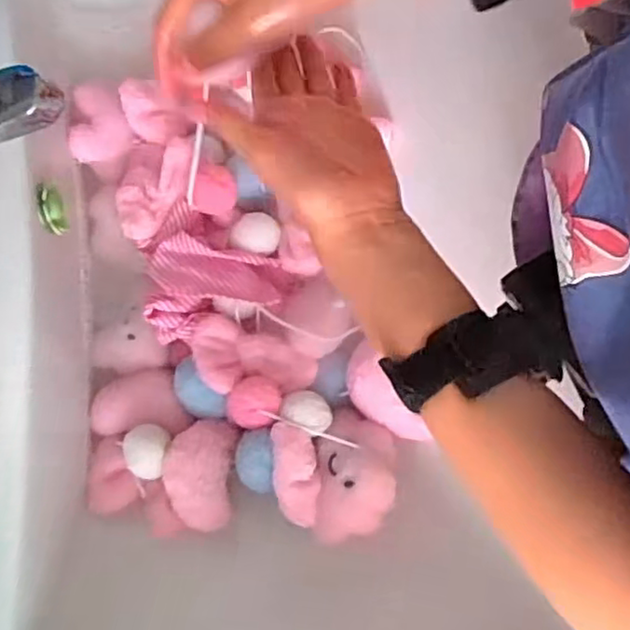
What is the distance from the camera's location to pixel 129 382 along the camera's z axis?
480mm

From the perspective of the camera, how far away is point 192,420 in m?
0.47

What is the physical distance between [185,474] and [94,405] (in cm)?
9.9

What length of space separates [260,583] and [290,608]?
0.98 inches

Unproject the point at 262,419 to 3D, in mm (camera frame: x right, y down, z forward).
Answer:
(-37, 72, 445)

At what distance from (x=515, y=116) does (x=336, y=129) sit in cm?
18.6

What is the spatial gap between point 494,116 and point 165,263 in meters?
0.27

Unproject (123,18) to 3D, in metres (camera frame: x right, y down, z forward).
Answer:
(-0.163, -0.253, 0.534)

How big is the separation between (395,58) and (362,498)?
12.76 inches

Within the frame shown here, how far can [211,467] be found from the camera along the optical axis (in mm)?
440

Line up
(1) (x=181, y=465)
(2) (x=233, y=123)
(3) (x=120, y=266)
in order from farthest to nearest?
(3) (x=120, y=266)
(1) (x=181, y=465)
(2) (x=233, y=123)

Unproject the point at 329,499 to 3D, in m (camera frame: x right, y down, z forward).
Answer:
(0.009, 0.123, 0.433)

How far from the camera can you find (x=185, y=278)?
46.2 centimetres

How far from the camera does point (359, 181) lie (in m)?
0.33

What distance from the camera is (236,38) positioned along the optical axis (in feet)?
1.16

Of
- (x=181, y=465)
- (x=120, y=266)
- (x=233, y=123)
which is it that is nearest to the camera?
(x=233, y=123)

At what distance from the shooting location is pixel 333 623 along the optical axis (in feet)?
1.31

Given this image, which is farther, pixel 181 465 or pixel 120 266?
pixel 120 266

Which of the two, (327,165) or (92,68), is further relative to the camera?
(92,68)

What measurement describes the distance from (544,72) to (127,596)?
0.47m

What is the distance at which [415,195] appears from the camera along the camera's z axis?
19.33 inches

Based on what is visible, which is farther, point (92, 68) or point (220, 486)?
point (92, 68)

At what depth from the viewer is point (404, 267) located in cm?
30.6
